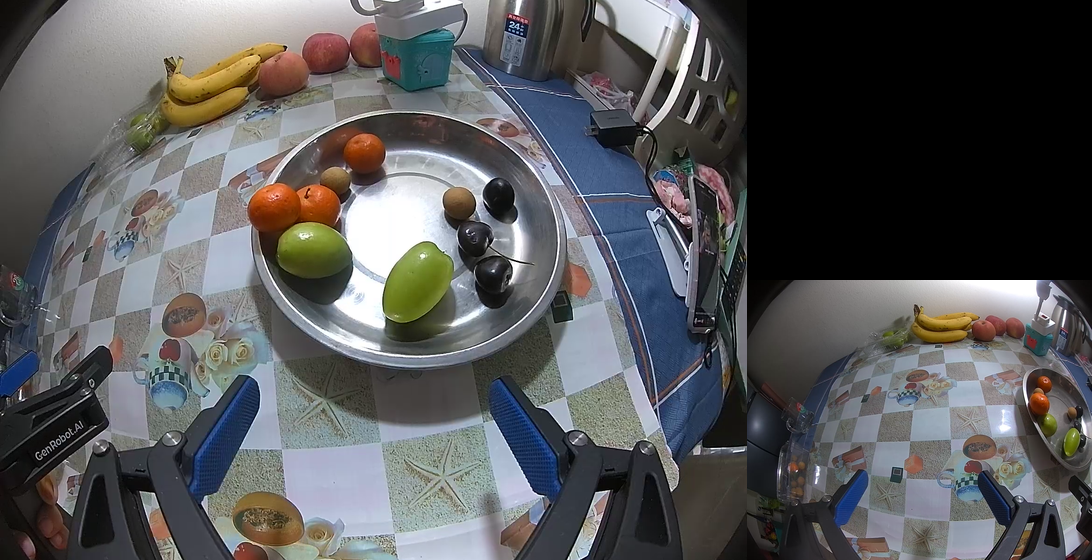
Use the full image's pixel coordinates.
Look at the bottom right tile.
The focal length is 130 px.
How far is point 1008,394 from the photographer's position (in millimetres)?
207

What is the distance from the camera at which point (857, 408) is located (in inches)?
11.36

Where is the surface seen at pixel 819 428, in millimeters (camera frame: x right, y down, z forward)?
(-303, -9, 306)

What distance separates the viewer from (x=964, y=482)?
0.17m

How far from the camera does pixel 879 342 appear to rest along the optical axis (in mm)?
334

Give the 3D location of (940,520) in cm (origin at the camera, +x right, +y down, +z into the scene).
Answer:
(2.6, 12.5, 15.5)

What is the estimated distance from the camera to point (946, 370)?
0.873 ft

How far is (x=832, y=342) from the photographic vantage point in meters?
0.42

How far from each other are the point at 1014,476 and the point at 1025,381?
6.57 inches

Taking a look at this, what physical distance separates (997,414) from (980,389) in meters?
0.06

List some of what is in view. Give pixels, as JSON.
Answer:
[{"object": "glass mug", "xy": [798, 416]}]

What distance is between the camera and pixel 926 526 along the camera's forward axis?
155 millimetres

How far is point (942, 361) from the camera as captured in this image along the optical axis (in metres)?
0.28

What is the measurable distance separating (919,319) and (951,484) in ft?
1.40

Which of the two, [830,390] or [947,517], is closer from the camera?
[947,517]

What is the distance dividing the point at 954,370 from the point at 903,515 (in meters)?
0.29

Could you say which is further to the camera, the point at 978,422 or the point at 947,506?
the point at 978,422

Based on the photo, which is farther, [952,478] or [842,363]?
[842,363]
